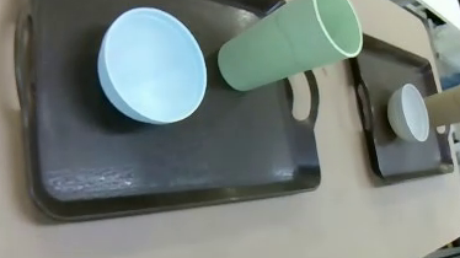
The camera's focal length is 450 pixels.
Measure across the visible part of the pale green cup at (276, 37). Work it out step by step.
Actual span ≈ 17.7 cm
Edges: (218, 56), (354, 13)
Span in pixels = √((354 − 218)² + (56 − 13)²) = 143 px
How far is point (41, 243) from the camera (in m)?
0.36
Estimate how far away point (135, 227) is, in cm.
44.4
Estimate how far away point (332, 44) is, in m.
0.46
